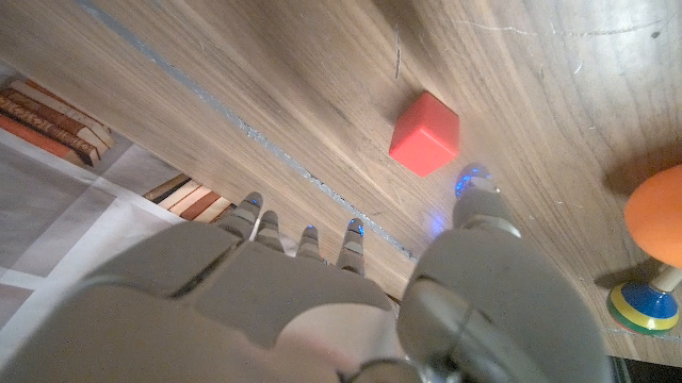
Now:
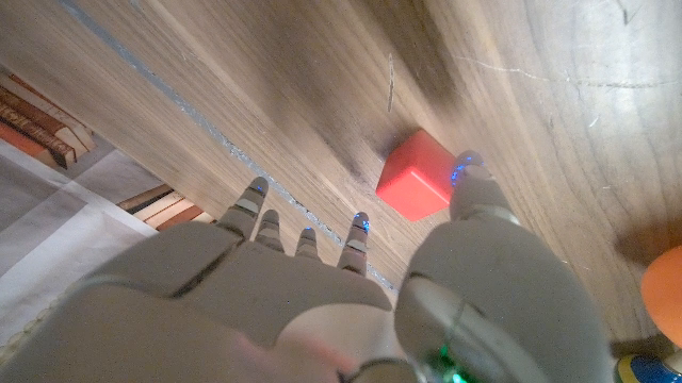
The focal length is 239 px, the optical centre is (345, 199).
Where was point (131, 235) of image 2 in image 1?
[158, 223]
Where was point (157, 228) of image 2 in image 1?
[180, 215]
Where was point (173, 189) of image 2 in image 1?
[190, 178]
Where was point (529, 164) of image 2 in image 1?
[524, 114]
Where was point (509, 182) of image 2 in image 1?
[507, 133]
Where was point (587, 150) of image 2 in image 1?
[574, 95]
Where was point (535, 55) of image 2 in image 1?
[525, 13]
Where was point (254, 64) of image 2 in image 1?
[269, 46]
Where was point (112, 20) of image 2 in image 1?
[132, 17]
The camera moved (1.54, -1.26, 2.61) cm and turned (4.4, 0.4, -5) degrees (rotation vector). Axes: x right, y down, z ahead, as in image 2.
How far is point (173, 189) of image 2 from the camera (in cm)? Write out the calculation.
Same point in image 1: (190, 178)
Lens distortion: small
Corrected for the turn = (190, 178) rotated by (-4.4, -0.4, 5) degrees = (190, 183)
Parallax in x = 190 − 173 = 17 px
Pixels from centre = 190 − 345 = -155 px
Depth = (focal length × move right − pixels from centre × move ahead) ÷ parallax = (239 × 1.54 − (-155) × 2.61) ÷ 17 = (368.06 − (-404.55)) ÷ 17 = 772.61 ÷ 17 = 45.4 cm
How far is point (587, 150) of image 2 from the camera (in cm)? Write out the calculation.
Same point in image 1: (574, 95)
Lens distortion: small, but non-square pixels can throw off triangulation
Depth by eye ≈ 14.7 cm
